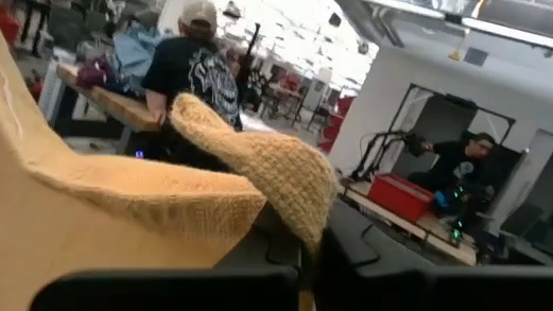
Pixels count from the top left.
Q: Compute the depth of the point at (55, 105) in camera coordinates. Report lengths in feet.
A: 5.8
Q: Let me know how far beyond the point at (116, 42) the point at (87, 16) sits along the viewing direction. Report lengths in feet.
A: 9.1
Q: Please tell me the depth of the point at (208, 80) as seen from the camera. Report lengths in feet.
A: 5.1
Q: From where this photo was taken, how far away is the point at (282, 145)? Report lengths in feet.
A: 0.3
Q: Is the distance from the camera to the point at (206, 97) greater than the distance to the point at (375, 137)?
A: No.
